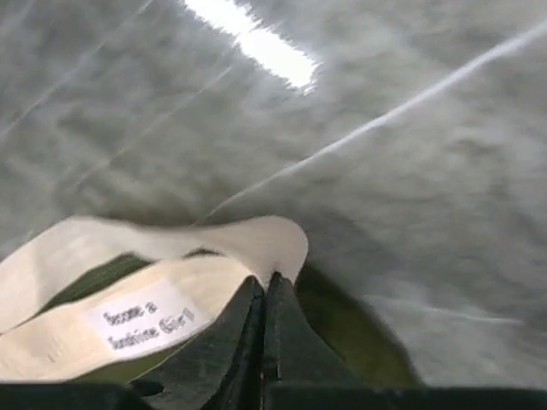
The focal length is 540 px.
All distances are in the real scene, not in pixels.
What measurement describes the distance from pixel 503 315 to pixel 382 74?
0.092 meters

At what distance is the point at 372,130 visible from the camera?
17.4cm

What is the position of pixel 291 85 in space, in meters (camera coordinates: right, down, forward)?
(0.006, -0.039, 0.179)

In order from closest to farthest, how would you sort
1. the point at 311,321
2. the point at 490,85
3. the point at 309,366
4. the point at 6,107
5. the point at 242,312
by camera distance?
the point at 309,366 → the point at 242,312 → the point at 490,85 → the point at 311,321 → the point at 6,107

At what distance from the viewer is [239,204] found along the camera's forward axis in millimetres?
204

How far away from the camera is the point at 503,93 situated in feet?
0.509

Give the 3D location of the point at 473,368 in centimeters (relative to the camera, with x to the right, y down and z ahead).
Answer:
(7.4, 6.0, 19.3)

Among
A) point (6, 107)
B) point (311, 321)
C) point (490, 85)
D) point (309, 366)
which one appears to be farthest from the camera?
point (6, 107)

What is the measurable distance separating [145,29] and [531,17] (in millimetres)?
124

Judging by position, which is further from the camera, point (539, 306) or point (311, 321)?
point (311, 321)

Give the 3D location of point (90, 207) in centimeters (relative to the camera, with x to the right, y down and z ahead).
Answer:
(-7.9, 0.1, 23.4)

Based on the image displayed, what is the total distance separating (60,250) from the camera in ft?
0.786

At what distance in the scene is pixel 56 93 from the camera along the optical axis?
21.7 centimetres

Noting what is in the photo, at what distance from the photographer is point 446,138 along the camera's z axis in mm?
166

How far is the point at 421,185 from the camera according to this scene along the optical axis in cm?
17.5

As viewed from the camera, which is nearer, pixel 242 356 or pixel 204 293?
pixel 242 356

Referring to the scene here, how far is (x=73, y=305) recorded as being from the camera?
23.9 centimetres

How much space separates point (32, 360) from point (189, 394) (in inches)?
8.44

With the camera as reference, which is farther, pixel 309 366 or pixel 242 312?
pixel 242 312

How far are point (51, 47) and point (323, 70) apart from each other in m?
0.109

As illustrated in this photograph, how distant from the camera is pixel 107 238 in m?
0.226

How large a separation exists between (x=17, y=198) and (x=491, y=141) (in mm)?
205

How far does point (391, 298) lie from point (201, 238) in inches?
2.89
